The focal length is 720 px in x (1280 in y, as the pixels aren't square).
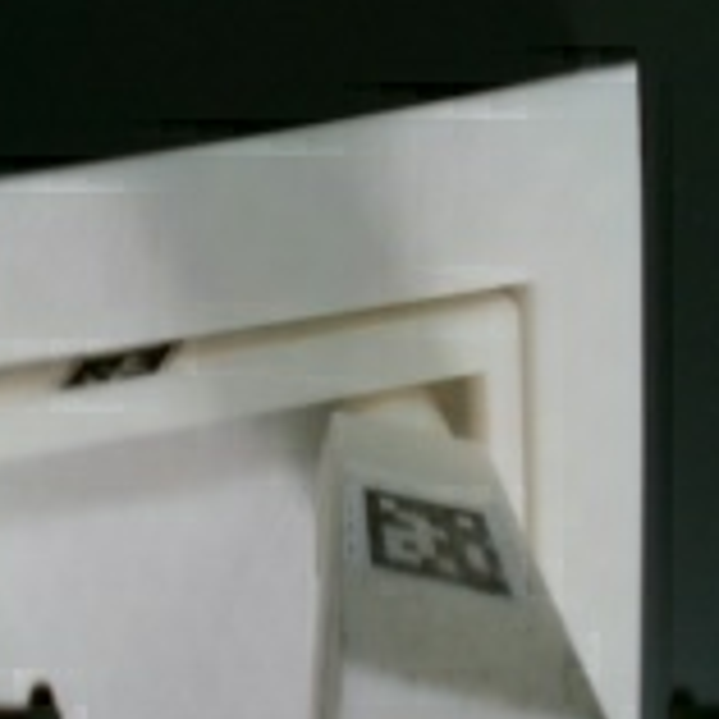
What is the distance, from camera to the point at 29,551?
0.165 meters

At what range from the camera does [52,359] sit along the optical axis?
0.135 metres

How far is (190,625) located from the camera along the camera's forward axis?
17.0 cm

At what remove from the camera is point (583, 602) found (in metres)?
0.146

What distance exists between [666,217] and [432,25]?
0.058 m

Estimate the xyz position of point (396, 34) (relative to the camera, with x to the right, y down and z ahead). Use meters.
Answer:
(0.008, -0.040, 0.158)

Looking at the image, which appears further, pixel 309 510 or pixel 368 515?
pixel 309 510

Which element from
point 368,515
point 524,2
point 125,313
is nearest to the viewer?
point 368,515

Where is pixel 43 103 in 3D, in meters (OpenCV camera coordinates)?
(-0.069, -0.032, 0.156)

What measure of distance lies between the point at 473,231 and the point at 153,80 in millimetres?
73

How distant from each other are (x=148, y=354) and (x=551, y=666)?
8.2cm

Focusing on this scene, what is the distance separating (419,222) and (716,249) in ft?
0.249

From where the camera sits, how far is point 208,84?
157mm

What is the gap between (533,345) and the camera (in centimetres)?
13.9

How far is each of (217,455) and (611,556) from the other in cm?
8.5

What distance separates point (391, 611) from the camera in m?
0.091

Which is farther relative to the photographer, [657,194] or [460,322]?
[657,194]

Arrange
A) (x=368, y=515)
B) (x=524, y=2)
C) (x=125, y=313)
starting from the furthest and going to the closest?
(x=524, y=2), (x=125, y=313), (x=368, y=515)

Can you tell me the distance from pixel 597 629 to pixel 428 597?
0.212 ft

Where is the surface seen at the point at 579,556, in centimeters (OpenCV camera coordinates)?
(4.3, 2.2, 14.4)

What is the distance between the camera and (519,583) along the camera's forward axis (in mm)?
104

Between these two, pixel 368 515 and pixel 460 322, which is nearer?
pixel 368 515

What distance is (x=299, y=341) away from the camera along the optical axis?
0.137m
